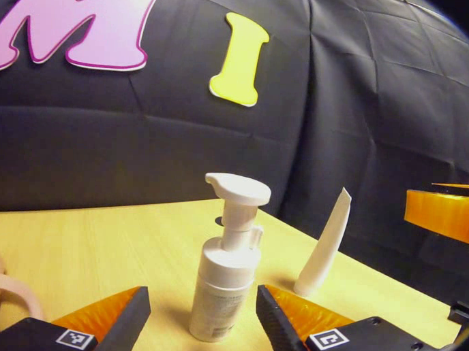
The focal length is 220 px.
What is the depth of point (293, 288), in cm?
27.9
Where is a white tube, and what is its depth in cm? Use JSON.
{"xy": [326, 248], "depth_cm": 23.3}
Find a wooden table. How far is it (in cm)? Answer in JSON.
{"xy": [123, 241], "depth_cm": 34.9}
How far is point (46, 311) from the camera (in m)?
0.163
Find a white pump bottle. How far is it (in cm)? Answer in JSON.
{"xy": [228, 269], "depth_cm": 13.4}
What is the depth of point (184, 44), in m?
0.361
